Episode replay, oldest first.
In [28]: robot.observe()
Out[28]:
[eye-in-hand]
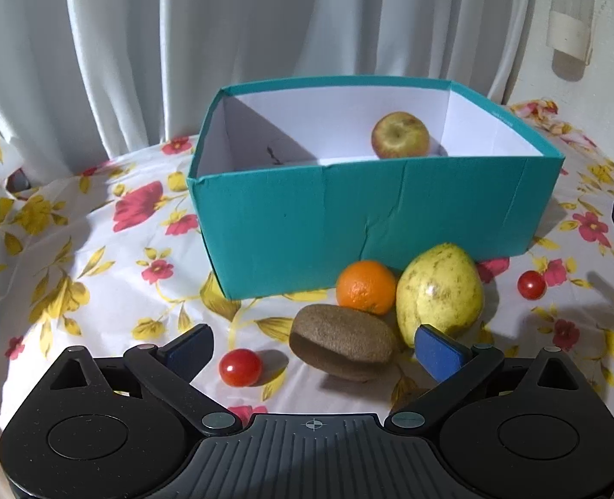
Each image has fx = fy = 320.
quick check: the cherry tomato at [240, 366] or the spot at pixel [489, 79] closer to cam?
the cherry tomato at [240, 366]
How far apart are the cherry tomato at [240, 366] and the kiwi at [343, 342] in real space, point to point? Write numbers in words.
six centimetres
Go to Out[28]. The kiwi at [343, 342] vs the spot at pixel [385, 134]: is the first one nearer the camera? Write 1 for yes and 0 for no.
1
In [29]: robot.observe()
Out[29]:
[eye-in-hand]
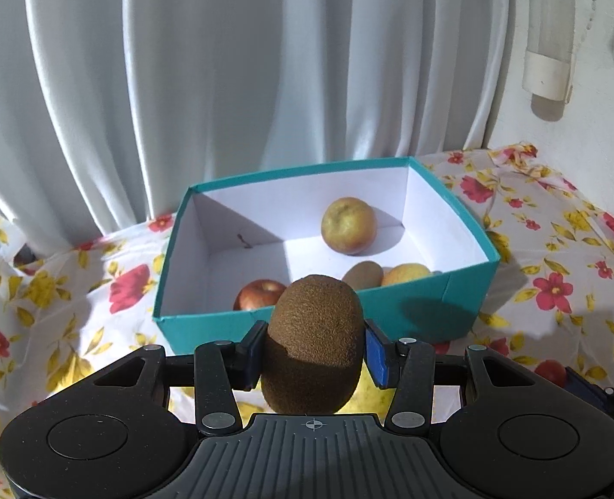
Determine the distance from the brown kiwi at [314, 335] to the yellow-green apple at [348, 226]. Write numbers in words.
twenty-seven centimetres
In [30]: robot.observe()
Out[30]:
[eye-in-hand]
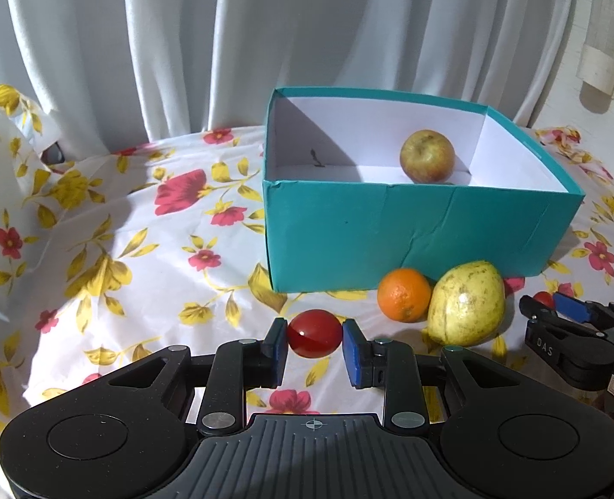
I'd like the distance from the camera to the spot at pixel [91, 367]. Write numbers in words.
twenty-one centimetres
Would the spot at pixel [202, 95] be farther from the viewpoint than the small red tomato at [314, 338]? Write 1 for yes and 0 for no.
1
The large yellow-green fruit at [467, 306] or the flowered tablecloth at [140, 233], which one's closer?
the large yellow-green fruit
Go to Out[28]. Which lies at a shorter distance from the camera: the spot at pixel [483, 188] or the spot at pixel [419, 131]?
the spot at pixel [483, 188]
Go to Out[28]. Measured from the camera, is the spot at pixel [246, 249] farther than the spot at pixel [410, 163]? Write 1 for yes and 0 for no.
1
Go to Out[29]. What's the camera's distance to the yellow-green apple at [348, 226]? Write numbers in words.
thirty-seven centimetres
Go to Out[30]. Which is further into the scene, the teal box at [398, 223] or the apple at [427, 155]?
the apple
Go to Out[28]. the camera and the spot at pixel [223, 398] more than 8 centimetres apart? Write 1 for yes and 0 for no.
1
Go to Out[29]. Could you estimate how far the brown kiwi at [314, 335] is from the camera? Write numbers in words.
twelve centimetres
